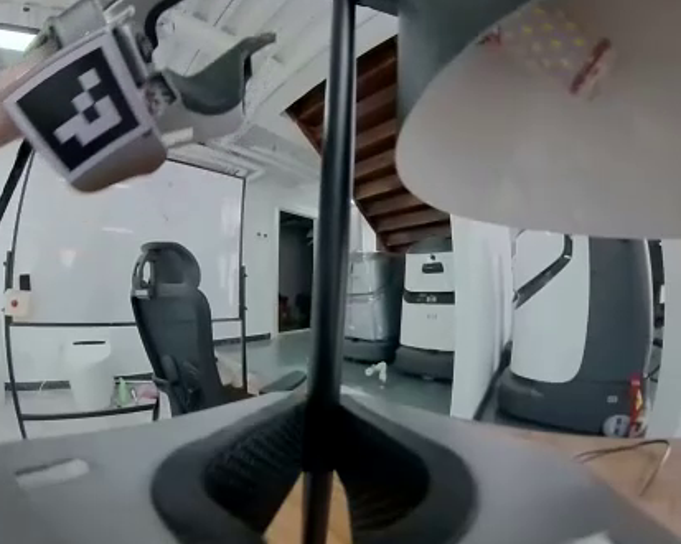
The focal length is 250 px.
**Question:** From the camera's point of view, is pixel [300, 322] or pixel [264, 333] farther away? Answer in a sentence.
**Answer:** Of pixel [264, 333] and pixel [300, 322], the more remote from the camera is pixel [300, 322].

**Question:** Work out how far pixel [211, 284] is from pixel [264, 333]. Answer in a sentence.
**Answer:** Pixel [264, 333] lies at a distance from pixel [211, 284] of about 2.34 meters.

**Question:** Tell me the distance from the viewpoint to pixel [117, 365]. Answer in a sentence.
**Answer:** Along the camera's viewing axis, pixel [117, 365] is 1.76 meters out.

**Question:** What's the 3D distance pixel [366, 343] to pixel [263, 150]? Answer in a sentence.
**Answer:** The straight-line distance between pixel [366, 343] and pixel [263, 150] is 2.39 meters.

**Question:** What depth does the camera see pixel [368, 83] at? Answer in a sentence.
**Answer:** Along the camera's viewing axis, pixel [368, 83] is 1.74 meters out.

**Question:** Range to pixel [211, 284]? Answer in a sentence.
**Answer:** Measured from the camera, pixel [211, 284] is 1.30 meters away.

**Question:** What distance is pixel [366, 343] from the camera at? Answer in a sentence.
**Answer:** Pixel [366, 343] appears at a camera distance of 2.18 meters.

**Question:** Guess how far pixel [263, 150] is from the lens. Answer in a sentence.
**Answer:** Pixel [263, 150] sits 2.63 meters from the camera.

